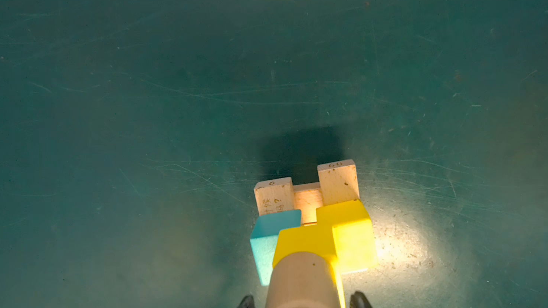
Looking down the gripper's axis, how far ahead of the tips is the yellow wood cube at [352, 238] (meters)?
It's 0.047 m.
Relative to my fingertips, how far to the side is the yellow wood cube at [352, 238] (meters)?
My estimate is 0.031 m to the right.
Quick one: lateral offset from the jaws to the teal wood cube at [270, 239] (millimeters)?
From here, 16 mm to the left.
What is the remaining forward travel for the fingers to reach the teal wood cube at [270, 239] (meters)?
Estimated 0.048 m.
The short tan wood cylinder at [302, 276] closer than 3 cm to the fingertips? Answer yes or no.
Yes.
